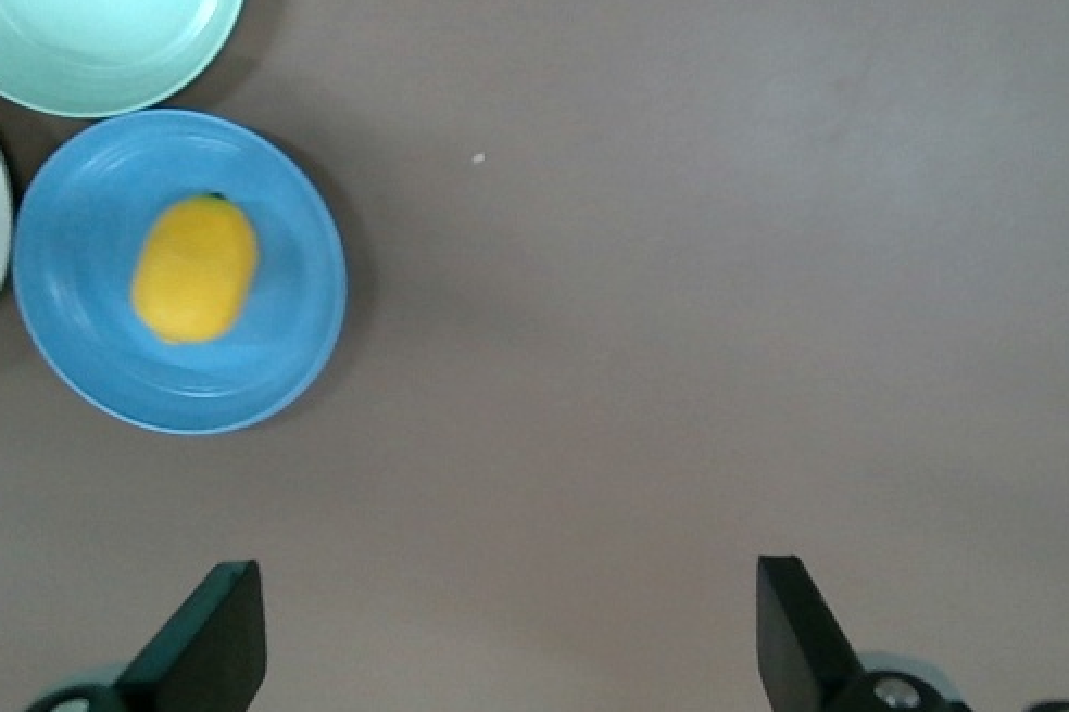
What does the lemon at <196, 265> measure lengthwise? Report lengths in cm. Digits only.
8.5
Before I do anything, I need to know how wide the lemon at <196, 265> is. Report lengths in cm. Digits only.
6.0
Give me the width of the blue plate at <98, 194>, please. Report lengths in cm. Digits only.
19.9
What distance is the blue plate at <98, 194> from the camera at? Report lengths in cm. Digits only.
50.7
